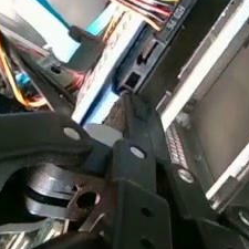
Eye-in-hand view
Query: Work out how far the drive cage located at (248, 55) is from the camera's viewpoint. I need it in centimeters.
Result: Approximately 33.3 cm.
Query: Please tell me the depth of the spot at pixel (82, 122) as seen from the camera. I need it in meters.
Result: The camera is 0.232 m from the spot at pixel (82, 122).
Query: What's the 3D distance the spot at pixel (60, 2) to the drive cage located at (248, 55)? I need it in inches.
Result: Close to 6.0 in.
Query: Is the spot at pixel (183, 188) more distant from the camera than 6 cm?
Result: Yes
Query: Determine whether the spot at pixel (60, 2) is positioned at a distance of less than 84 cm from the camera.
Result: Yes
